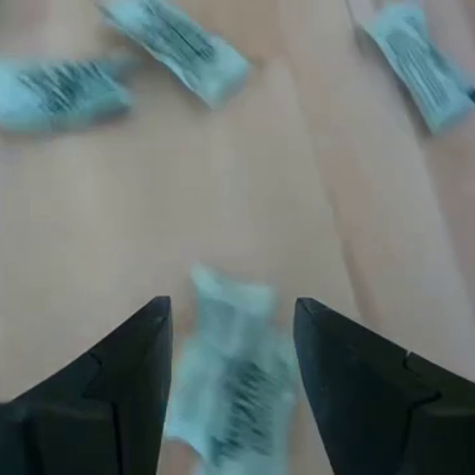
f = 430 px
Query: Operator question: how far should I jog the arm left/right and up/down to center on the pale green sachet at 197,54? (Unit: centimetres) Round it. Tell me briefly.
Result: 1 cm left and 7 cm up, roughly.
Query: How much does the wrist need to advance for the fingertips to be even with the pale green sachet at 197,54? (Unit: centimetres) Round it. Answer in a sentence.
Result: That'd be 8 cm.
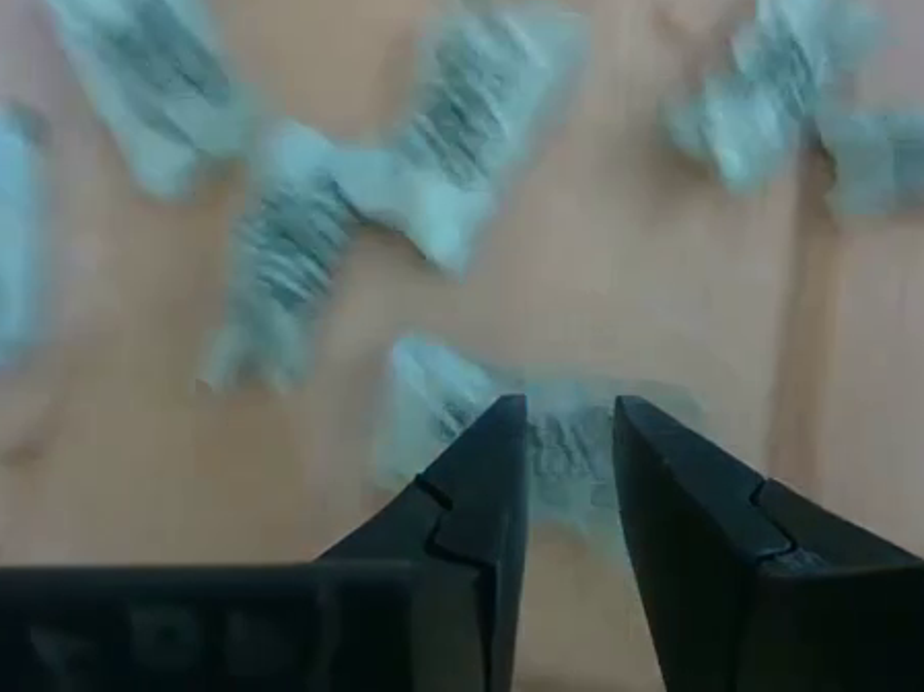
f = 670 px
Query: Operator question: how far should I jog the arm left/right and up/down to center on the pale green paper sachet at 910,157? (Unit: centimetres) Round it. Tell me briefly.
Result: 7 cm right and 4 cm up, roughly.
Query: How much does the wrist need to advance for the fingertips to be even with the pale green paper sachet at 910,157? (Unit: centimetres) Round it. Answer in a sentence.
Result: That'd be 4 cm.
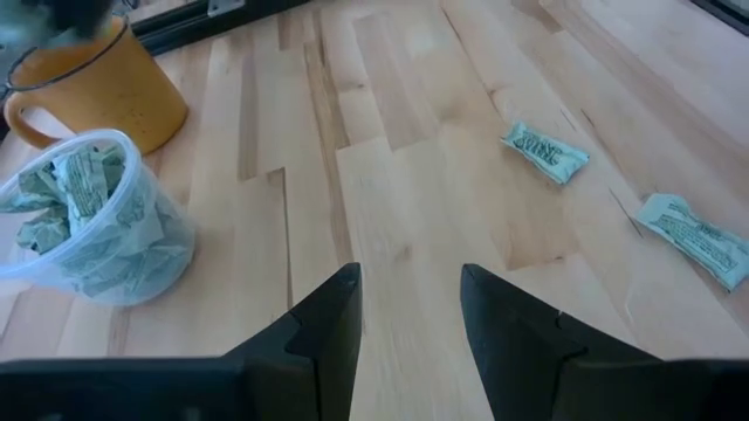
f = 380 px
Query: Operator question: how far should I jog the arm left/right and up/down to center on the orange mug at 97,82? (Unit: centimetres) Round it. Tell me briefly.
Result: 24 cm left and 5 cm up, roughly.
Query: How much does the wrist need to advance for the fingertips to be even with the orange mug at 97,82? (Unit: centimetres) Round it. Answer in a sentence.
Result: That'd be 23 cm.
